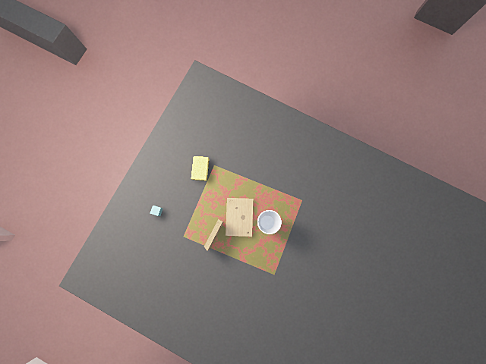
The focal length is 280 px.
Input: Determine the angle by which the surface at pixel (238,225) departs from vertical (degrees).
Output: 90°
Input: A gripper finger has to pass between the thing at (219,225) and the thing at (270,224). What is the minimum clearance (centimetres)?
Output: 12.4 cm
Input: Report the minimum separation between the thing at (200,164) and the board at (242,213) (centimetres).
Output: 10.3 cm
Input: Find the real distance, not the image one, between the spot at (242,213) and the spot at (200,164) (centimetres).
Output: 24.3 cm
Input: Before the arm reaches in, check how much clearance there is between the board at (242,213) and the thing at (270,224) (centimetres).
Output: 2.5 cm
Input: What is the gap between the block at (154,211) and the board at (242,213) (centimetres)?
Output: 24.1 cm
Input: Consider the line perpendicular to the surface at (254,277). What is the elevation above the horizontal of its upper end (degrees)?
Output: 90°
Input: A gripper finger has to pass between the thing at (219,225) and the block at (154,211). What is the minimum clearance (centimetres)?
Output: 20.0 cm
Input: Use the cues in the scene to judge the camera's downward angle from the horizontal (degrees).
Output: 81°
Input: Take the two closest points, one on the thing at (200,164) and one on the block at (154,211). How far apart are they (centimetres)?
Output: 15.4 cm
